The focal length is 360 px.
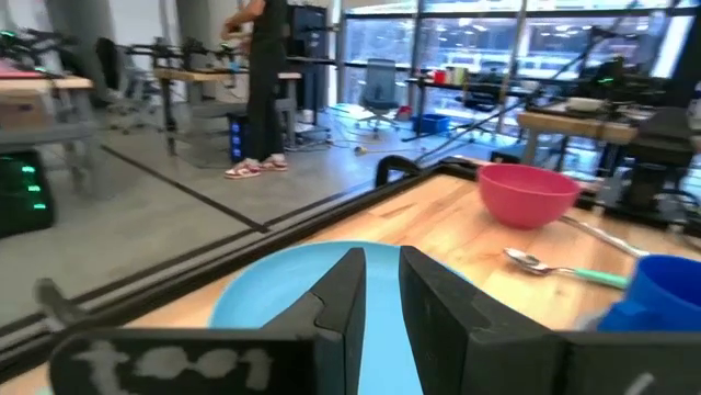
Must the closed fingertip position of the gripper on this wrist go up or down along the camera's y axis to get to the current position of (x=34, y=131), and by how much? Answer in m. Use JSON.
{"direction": "up", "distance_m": 0.468}

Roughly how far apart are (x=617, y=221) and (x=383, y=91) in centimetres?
470.9

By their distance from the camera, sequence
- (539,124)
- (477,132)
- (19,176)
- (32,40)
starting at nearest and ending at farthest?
(539,124) → (19,176) → (32,40) → (477,132)

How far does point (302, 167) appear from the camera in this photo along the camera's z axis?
3674mm

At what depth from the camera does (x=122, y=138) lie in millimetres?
4331

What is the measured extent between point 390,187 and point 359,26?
5.412 metres

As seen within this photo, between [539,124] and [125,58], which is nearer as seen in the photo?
[539,124]

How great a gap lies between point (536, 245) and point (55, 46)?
330.7cm

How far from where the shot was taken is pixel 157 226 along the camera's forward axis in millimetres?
2325

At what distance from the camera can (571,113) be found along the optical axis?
5.424 ft

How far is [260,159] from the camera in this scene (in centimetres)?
344.5

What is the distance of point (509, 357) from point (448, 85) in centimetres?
410.8

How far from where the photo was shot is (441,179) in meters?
0.771

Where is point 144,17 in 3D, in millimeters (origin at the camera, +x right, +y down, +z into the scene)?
(-2510, -2206, 4220)

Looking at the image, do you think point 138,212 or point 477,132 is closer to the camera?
point 138,212

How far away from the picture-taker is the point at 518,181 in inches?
24.54

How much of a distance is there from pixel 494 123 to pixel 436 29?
1904 mm

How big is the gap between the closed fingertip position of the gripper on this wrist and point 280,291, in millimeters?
283

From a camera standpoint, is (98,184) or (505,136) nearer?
(98,184)

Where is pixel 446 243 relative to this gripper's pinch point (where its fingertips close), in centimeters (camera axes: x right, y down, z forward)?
(12.3, 4.1, 39.6)

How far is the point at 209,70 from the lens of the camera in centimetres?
327.5

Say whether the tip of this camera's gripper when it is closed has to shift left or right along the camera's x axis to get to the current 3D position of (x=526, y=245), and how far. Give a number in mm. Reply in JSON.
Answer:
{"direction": "right", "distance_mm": 242}

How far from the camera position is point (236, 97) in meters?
3.666

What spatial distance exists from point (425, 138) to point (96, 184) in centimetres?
351.5

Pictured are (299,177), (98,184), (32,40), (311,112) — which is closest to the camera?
(32,40)

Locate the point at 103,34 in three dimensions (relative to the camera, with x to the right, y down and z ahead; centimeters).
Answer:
(-301.8, -200.9, 424.6)

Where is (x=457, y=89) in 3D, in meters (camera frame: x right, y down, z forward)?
(1.108, -1.182, 3.759)
